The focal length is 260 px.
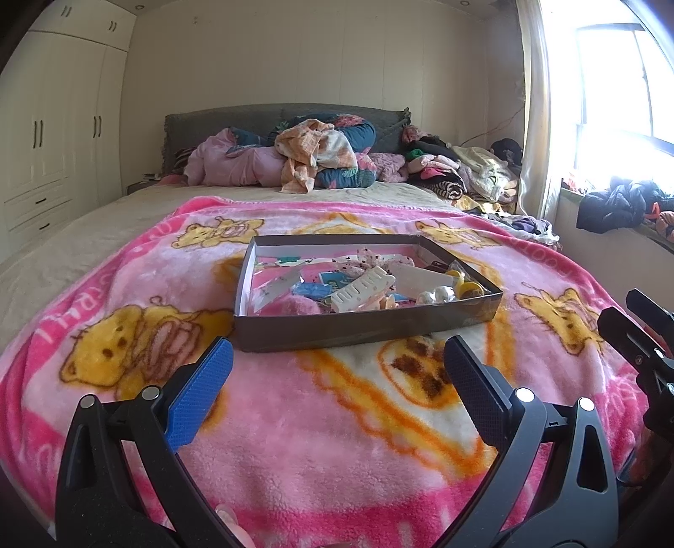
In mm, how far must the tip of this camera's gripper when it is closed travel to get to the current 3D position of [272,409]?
94

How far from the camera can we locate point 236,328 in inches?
8.17

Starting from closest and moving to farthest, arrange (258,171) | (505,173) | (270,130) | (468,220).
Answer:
(468,220) → (258,171) → (505,173) → (270,130)

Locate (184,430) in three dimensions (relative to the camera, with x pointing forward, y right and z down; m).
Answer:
(0.061, -0.049, 0.052)

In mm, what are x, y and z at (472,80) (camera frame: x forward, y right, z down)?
(1909, 1424, -1972)

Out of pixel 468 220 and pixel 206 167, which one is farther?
pixel 206 167

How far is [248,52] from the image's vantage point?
5.538 feet

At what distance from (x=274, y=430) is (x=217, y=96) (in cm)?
262.7

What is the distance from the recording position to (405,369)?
0.21m

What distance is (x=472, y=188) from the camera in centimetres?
161.6

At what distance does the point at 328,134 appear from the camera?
3.979ft

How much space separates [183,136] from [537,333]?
2.52 m

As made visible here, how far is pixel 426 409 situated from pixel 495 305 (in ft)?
0.56

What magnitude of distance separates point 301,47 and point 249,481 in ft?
8.92

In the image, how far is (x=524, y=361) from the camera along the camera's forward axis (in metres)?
0.21

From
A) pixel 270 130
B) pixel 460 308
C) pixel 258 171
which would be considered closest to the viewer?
pixel 460 308

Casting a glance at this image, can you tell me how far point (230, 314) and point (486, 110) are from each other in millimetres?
3008

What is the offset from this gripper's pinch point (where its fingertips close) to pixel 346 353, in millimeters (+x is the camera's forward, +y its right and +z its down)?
(100, 10, 44)

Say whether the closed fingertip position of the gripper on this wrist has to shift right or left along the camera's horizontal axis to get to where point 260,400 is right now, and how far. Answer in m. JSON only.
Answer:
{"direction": "left", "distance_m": 0.058}

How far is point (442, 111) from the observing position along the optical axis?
2.08m

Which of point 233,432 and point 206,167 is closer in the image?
point 233,432

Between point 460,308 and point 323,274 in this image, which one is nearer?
point 460,308

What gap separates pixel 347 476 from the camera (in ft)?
0.42

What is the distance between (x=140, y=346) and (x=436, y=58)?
2.98 meters

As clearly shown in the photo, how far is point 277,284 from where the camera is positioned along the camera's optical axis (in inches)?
10.87

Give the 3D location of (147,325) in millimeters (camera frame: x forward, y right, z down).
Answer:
(221, -204, 61)

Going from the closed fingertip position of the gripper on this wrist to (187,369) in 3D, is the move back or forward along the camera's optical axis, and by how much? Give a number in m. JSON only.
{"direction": "back", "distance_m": 0.052}
